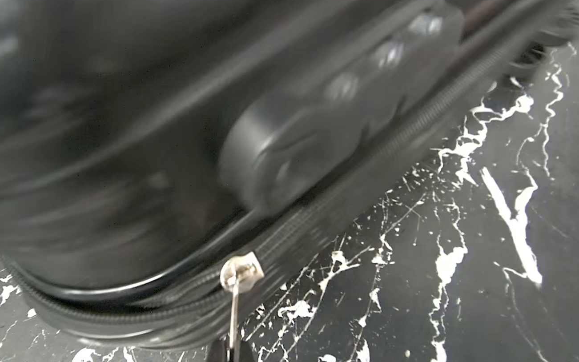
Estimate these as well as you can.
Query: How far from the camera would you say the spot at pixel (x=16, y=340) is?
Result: 17.3 cm.
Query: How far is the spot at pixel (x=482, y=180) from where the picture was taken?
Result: 25.1 cm.
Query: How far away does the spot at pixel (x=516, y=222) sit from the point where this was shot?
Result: 23.3 cm.
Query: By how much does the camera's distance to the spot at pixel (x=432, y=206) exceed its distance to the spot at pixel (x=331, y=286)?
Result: 3.5 cm.
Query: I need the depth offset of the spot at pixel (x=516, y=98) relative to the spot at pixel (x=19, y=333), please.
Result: 12.4 cm.
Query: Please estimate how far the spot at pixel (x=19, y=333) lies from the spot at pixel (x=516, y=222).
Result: 34.8 cm.
